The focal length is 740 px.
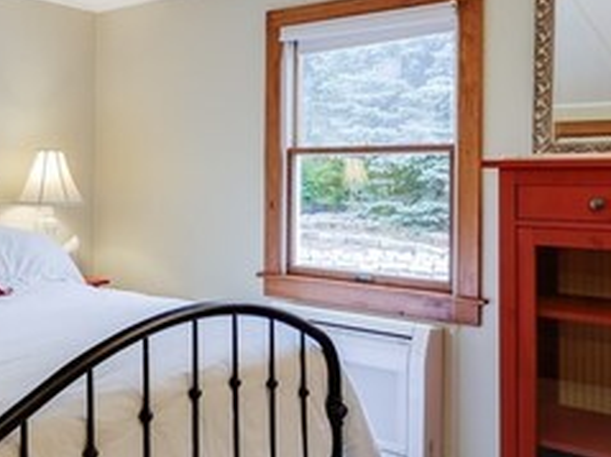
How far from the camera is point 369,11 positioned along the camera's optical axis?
10.9 ft

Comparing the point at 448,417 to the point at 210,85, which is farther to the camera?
the point at 210,85

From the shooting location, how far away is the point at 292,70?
3.61 metres

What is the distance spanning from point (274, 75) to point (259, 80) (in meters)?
0.10

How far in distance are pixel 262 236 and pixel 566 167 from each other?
1.71 metres

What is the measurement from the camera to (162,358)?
2.01 m

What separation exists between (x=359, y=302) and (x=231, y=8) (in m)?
1.62

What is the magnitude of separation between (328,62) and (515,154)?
103 cm

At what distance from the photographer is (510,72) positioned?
300cm

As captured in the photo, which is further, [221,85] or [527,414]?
[221,85]

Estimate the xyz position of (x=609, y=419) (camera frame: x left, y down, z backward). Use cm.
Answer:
(-91, 58, -246)

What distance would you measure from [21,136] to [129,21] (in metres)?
0.92

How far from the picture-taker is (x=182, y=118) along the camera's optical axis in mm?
3913

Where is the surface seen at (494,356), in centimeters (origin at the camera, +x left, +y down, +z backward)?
(-72, 49, -306)

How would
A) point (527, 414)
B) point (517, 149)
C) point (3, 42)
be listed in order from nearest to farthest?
point (527, 414)
point (517, 149)
point (3, 42)

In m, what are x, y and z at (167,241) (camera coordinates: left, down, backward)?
(0.78, 0.06, -4.01)

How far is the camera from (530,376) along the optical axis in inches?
95.3

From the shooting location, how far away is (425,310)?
3.25 m

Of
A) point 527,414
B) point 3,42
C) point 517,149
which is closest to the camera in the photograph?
point 527,414

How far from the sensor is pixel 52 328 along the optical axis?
7.69 ft

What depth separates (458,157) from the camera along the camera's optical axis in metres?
3.13

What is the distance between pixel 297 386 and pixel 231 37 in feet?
6.81

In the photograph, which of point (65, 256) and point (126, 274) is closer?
point (65, 256)
